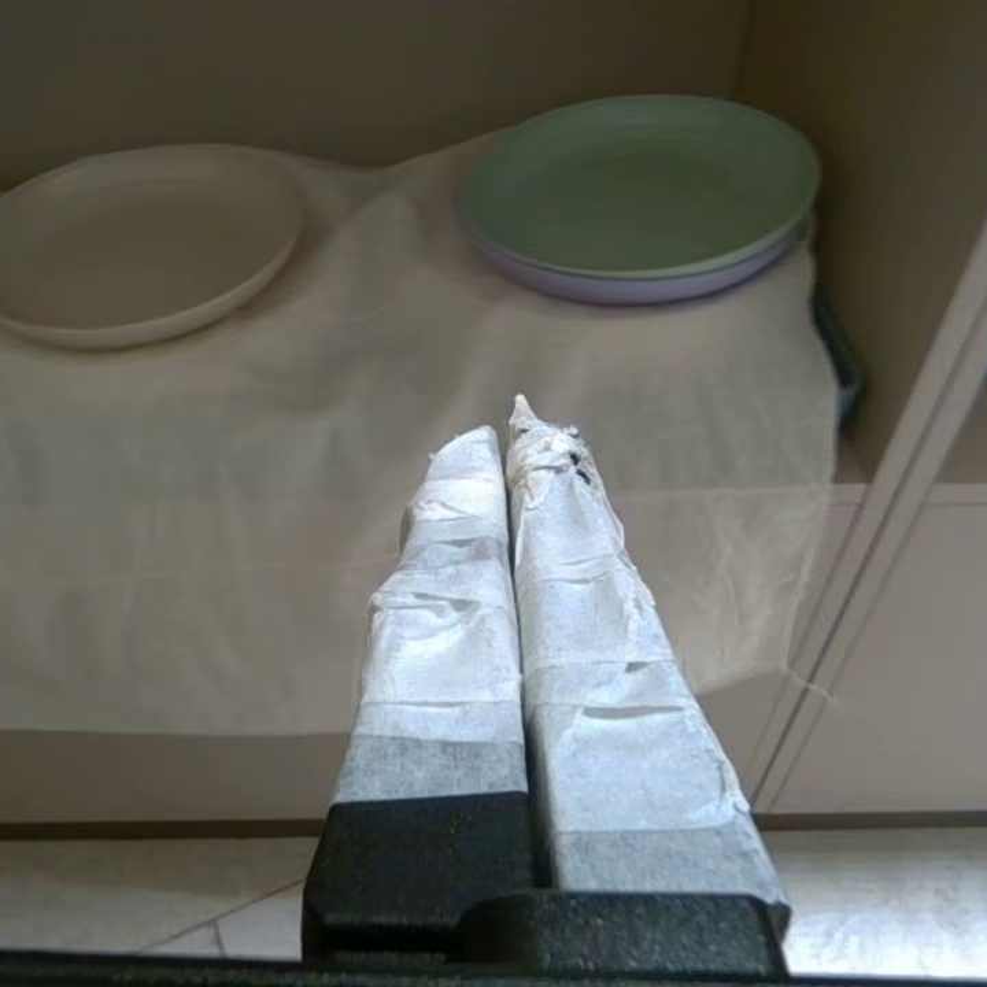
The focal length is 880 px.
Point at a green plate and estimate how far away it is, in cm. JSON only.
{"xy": [638, 187], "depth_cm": 51.0}
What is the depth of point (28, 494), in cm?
45.4
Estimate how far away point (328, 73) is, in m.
0.63
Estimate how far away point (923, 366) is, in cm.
40.7
